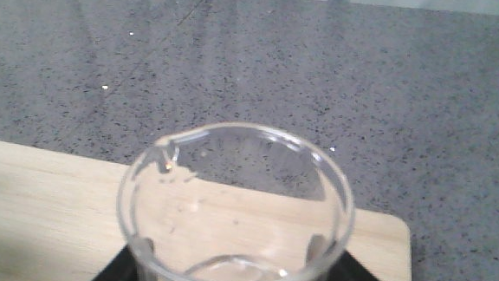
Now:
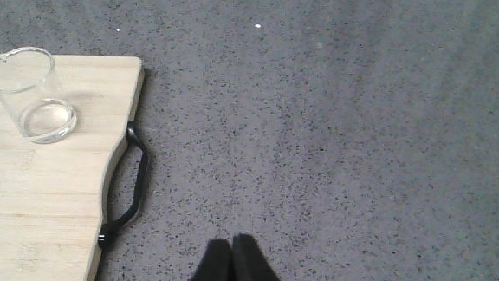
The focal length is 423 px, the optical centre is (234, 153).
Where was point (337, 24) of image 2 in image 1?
out of view
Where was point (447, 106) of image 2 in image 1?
out of view
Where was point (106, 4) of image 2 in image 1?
[308, 103]
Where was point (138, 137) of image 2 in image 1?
out of view
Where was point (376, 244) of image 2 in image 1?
out of view
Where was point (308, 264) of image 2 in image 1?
out of view
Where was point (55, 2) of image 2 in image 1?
[232, 91]
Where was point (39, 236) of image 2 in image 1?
out of view
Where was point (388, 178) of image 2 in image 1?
out of view
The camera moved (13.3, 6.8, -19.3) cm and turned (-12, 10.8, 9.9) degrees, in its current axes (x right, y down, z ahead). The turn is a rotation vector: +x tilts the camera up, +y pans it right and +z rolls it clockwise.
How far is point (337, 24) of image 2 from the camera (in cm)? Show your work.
In image 1: out of view, so can't triangulate
Depth ~ 47.1 cm
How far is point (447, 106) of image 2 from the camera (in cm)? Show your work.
In image 1: out of view, so can't triangulate
Depth ~ 39.2 cm
